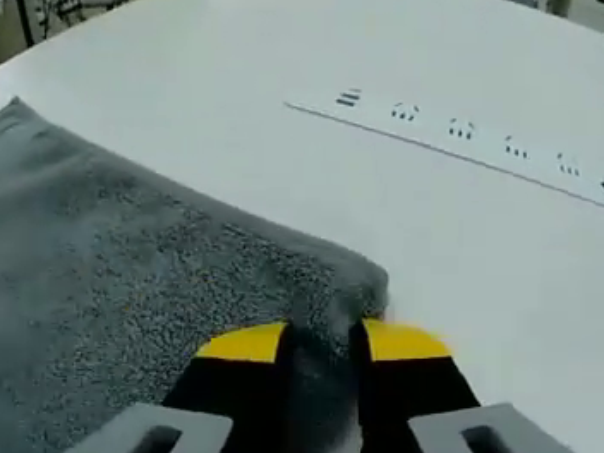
Query: What's the distance from my viewpoint to the thin white strip located at column 474, row 158? A rough figure will do. Use a full sentence.
Result: The range from the camera to the thin white strip located at column 474, row 158 is 211 millimetres.
Query: Is it the case that pixel column 570, row 163 lies farther from the camera than pixel column 263, row 14?
Result: Nope.
Query: I need to know: is pixel column 529, row 155 over 120 millimetres from the camera?
Result: Yep.
Query: What distance is pixel column 386, row 112 from the camera at? A rough figure will do. Use a full sentence.
Result: The distance between the lens and pixel column 386, row 112 is 245 millimetres.
Query: Say the depth of pixel column 218, row 354. A rough figure will do. Use a full sentence.
Result: Pixel column 218, row 354 lies at roughly 94 millimetres from the camera.
Query: Compute the depth of pixel column 187, row 105 in camera coordinates. A rough figure will do. Use a full sentence.
Result: In camera coordinates, pixel column 187, row 105 has a depth of 254 millimetres.
Query: distance camera pixel column 512, row 110
A rough figure will do. Use a full sentence.
Result: Pixel column 512, row 110 lies at roughly 253 millimetres from the camera.
